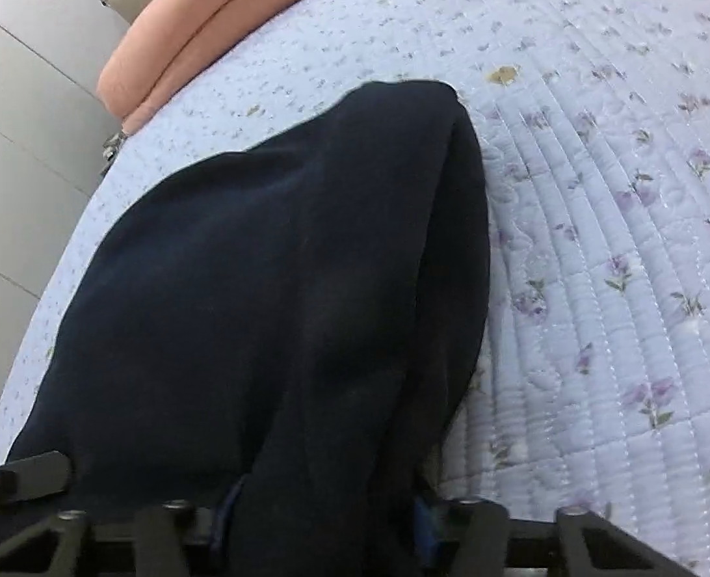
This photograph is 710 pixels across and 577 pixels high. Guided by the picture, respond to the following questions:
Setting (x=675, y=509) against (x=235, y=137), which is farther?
(x=235, y=137)

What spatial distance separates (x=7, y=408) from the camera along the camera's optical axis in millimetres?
573

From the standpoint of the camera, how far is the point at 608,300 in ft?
0.539

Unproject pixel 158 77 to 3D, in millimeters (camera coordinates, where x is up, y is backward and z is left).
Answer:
(494, -959, 427)

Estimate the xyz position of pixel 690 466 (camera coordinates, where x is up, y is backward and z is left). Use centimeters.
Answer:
(-5.0, -11.5, -10.5)

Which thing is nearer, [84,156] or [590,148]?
[590,148]

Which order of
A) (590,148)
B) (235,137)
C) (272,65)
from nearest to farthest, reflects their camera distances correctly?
1. (590,148)
2. (235,137)
3. (272,65)

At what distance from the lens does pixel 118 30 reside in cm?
157.1

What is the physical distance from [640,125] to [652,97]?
0.083 feet

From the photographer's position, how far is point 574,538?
72 mm

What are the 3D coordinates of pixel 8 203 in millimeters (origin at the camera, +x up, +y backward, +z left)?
(342, -1337, 1170)

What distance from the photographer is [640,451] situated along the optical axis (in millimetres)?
128

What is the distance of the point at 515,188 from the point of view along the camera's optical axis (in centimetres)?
22.4

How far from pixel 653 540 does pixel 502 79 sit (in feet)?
0.888

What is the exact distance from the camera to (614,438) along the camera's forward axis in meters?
0.136

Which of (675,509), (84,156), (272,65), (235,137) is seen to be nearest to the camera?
(675,509)

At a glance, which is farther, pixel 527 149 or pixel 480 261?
pixel 527 149

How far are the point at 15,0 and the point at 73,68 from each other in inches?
17.63

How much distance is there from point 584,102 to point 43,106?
200.3cm

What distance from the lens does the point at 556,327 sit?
0.172 meters

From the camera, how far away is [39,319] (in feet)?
2.249

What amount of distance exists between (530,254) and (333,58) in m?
0.379

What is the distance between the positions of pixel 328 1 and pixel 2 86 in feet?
5.027
